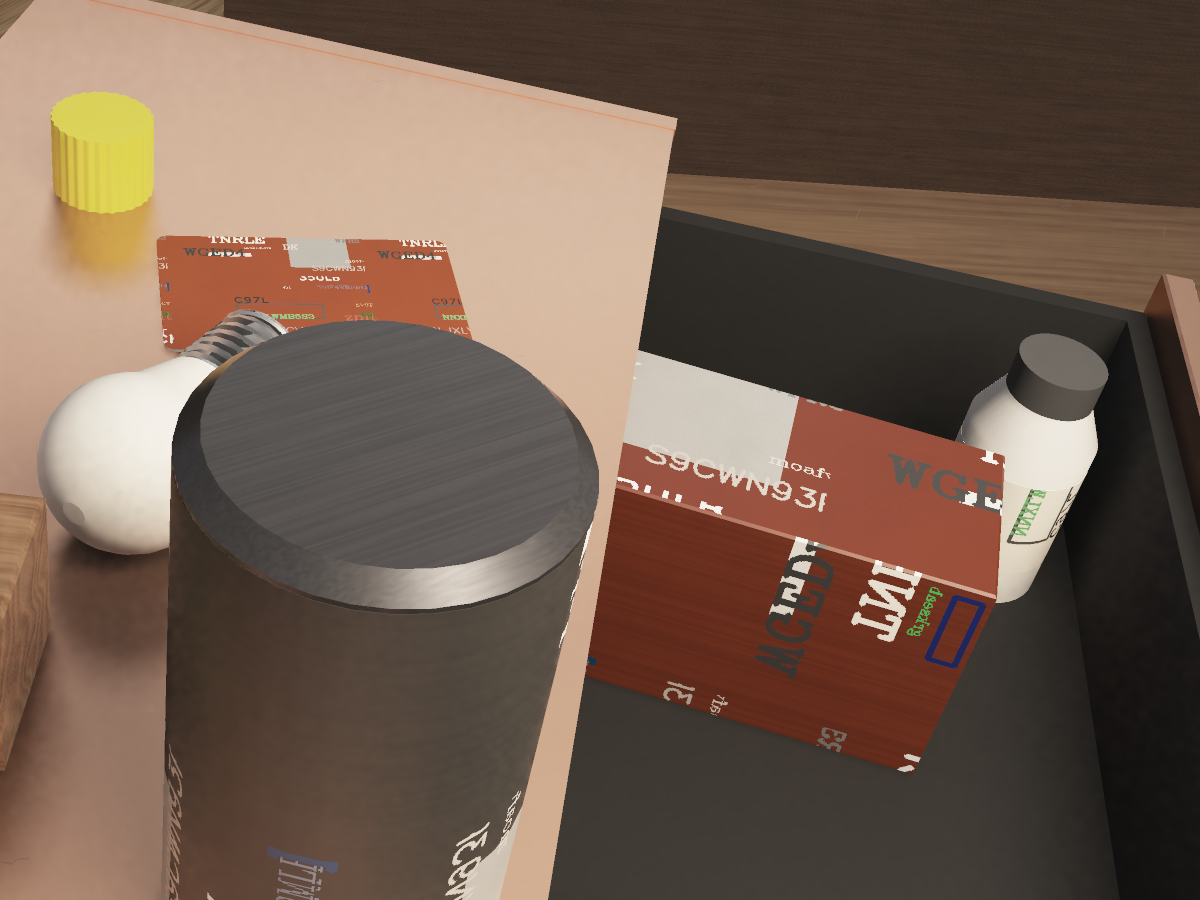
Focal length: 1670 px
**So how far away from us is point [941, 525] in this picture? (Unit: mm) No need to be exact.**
489

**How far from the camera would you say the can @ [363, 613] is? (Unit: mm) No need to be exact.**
235

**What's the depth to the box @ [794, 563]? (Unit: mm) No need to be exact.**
479

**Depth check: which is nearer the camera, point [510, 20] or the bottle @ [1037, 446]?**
bottle @ [1037, 446]

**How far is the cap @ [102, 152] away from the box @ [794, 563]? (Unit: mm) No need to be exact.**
232

